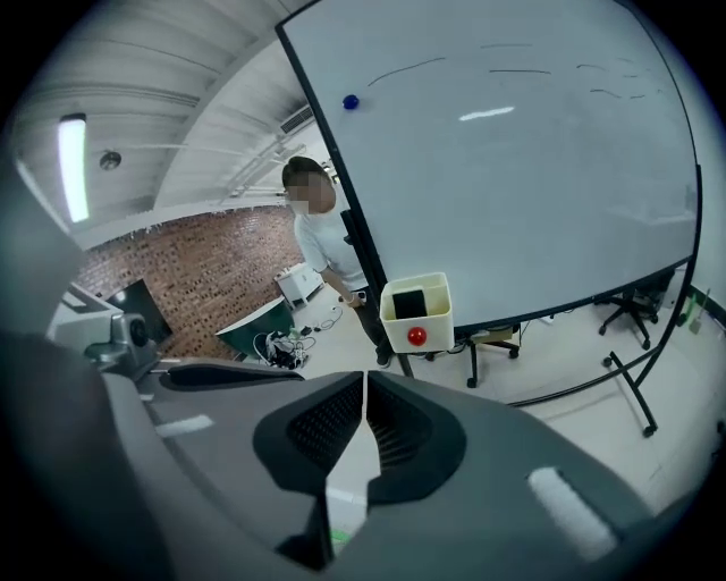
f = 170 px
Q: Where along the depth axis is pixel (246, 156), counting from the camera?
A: I'd say 5.8 feet.
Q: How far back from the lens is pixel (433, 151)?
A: The camera is 0.7 feet from pixel (433, 151).
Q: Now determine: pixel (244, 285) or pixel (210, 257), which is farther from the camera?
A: Pixel (244, 285) is more distant.
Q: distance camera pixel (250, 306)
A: 9.7 feet.
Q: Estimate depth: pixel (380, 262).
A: It's about 1.1 feet away.
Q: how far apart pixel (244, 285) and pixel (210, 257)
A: ~2.7 feet
